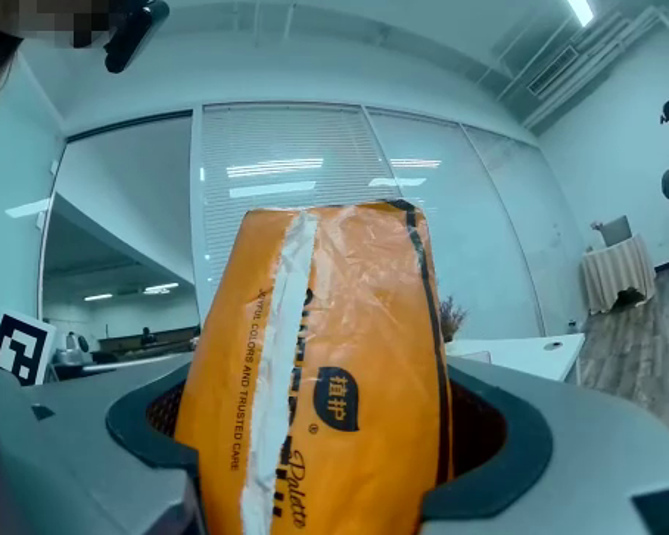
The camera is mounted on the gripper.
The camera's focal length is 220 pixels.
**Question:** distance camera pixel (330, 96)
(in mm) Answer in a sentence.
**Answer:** Measured from the camera, pixel (330, 96) is 1209 mm away.

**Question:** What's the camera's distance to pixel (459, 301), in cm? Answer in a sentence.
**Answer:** Pixel (459, 301) appears at a camera distance of 120.0 cm.

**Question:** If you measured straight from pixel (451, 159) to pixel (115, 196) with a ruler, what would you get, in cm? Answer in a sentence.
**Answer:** Between pixel (451, 159) and pixel (115, 196), the distance is 292.3 cm.

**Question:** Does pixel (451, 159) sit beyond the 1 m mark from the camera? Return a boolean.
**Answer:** True

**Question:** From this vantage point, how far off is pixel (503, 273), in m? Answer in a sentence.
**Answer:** The estimated depth of pixel (503, 273) from the camera is 1.407 m.

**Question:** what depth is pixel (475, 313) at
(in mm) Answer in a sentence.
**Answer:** The depth of pixel (475, 313) is 1227 mm.

